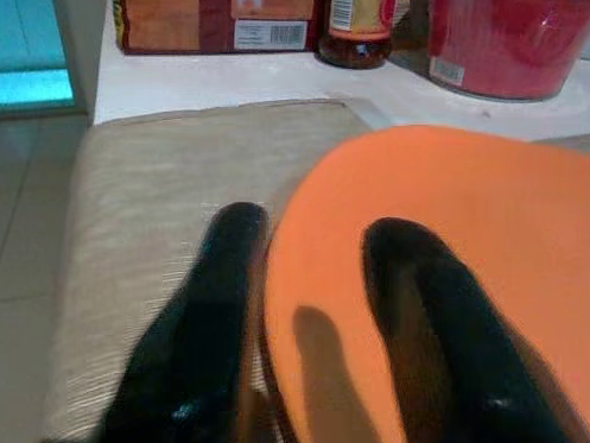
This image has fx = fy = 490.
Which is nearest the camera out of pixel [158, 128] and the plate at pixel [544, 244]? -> the plate at pixel [544, 244]
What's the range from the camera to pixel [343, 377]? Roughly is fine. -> 138 mm
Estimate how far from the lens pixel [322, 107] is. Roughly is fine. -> 320 mm
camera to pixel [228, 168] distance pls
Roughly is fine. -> 248 mm
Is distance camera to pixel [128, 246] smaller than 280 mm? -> yes
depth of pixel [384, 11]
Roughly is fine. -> 373 mm
